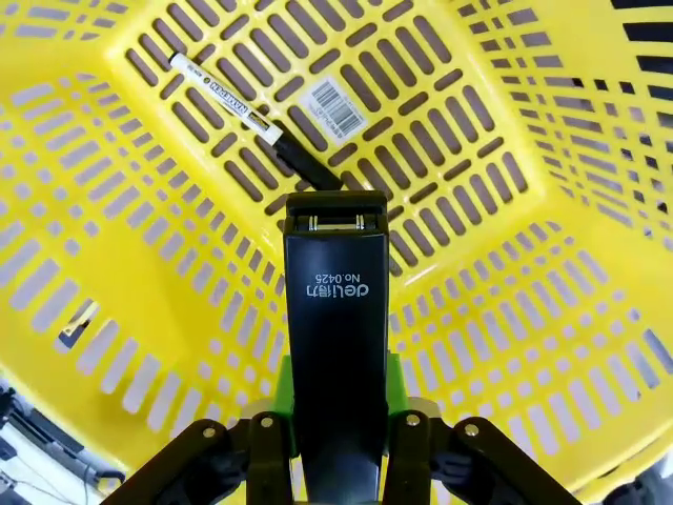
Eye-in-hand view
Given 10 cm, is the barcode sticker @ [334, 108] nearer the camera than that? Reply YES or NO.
NO.
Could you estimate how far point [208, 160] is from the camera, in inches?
Approx. 9 in.
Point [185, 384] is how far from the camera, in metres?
Approx. 0.15 m.
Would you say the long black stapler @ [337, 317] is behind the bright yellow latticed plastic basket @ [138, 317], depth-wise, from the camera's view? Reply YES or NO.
NO.
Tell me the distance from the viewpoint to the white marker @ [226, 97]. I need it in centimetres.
Approx. 21 cm.
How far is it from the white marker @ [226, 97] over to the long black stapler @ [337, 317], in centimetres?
Approx. 17 cm.
